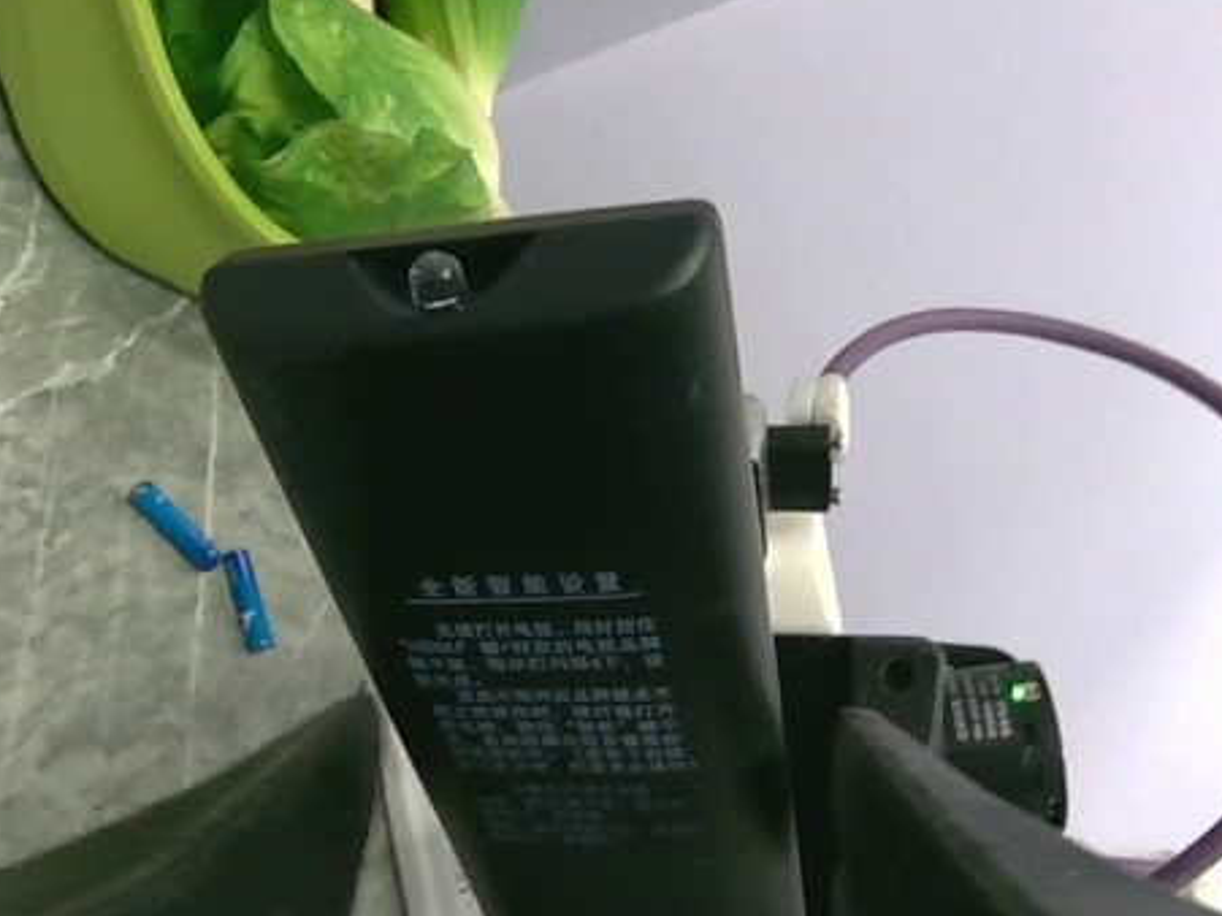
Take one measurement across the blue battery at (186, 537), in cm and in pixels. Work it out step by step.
Actual size ≈ 4.4 cm
Endpoints: (136, 487), (216, 567)
Size in pixels = √((216 - 136)² + (567 - 487)²) = 113 px
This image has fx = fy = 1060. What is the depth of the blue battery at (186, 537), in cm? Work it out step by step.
Depth = focal length × actual size / size in pixels = 1060 × 4.4 / 113 = 41.3 cm
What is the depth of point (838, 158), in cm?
83.3
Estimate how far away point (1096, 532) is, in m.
0.783
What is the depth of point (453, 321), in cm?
9.3
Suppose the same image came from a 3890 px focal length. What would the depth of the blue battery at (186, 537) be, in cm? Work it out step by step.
Depth = focal length × actual size / size in pixels = 3890 × 4.4 / 113 = 151.5 cm
